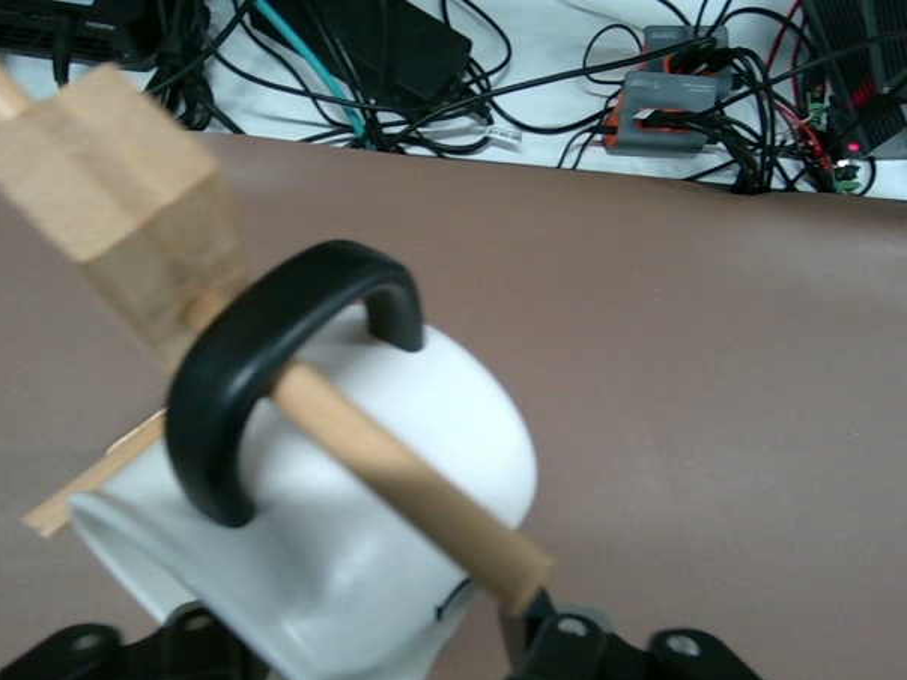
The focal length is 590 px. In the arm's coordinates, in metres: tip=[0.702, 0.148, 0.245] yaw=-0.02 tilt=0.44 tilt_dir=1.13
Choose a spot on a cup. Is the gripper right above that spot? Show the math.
Cup: pixel (351, 512)
Spot straight below the gripper: (393, 587)
Gap right in the picture ≈ -0.016 m
Gap up in the picture ≈ 0.016 m
Picture right, in the arm's axes = (cos(yaw), sin(yaw)) = (cos(-0.02), sin(-0.02)) = (1.000, -0.020)
Picture up, in the arm's axes = (-sin(yaw), cos(yaw)) = (0.020, 1.000)
Move = gap right × picture right + gap up × picture up = -0.016 × (1.000, -0.020) + 0.016 × (0.020, 1.000) = (-0.016, 0.016) m
Target = tip + move = (0.702, 0.148) + (-0.016, 0.016) = (0.686, 0.164) m
Length of the move = √((-0.016)² + 0.016²) = 0.023 m
Lined up (within 0.02 m)? 0.023 ≥ 0.02, so no
